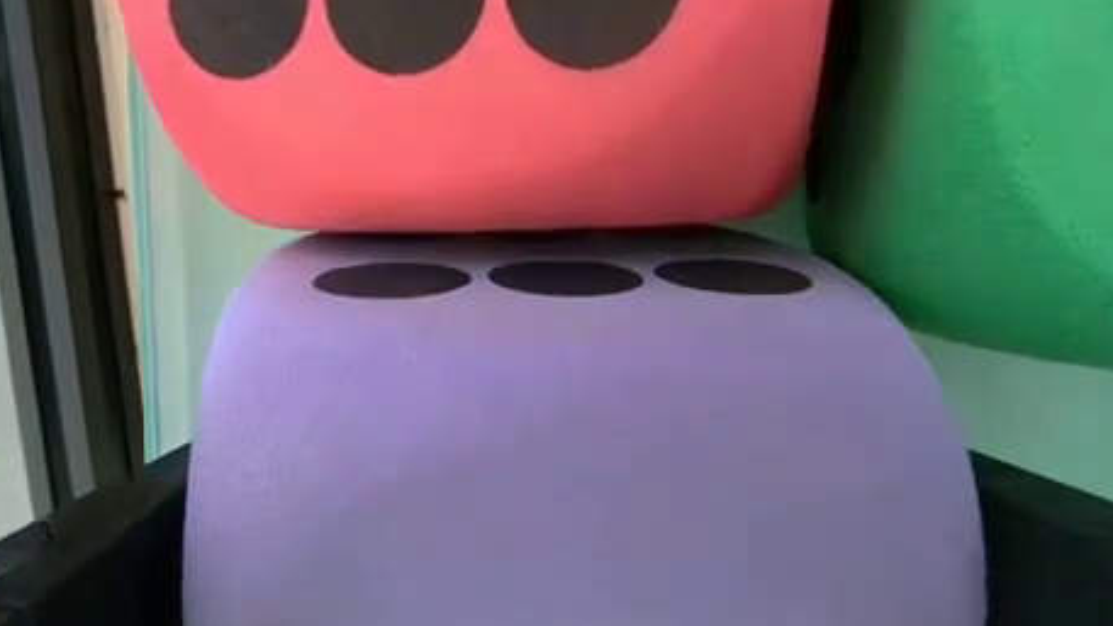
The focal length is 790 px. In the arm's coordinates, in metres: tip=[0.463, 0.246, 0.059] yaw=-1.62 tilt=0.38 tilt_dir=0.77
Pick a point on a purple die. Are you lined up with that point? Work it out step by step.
Purple die: at (585, 495)
Where the gripper would land: (554, 442)
Offset right in the image: about 0.011 m
Offset up in the image: about 0.008 m (measured parallel to the ground, though from here the point appears below the landing spot)
Image right, in the arm's axes = (cos(yaw), sin(yaw)) = (cos(-1.62), sin(-1.62)) = (-0.049, -0.999)
Image up, in the arm's axes = (-sin(yaw), cos(yaw)) = (0.999, -0.049)
Move = offset right * image right + offset up * image up = 0.011 * (-0.049, -0.999) + 0.008 * (0.999, -0.049) = (0.007, -0.011) m
New position = tip + move = (0.463, 0.246) + (0.007, -0.011) = (0.470, 0.235) m
Length of the move = sqrt(0.007^2 + (-0.011)^2) = 0.013 m
Lined up (within 0.02 m)? 0.013 < 0.02, so yes
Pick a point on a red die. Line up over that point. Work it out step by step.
Red die: at (463, 40)
Where the gripper would land: (554, 442)
Offset right in the image: about -0.001 m
Offset up in the image: about 0.046 m
Image right, in the arm's axes = (cos(yaw), sin(yaw)) = (cos(-1.62), sin(-1.62)) = (-0.049, -0.999)
Image up, in the arm's axes = (-sin(yaw), cos(yaw)) = (0.999, -0.049)
Move = offset right * image right + offset up * image up = -0.001 * (-0.049, -0.999) + 0.046 * (0.999, -0.049) = (0.046, -0.001) m
New position = tip + move = (0.463, 0.246) + (0.046, -0.001) = (0.509, 0.245) m
Length of the move = sqrt(0.046^2 + (-0.001)^2) = 0.046 m
Lined up before moving (within 0.02 m)? 0.046 >= 0.02, so no
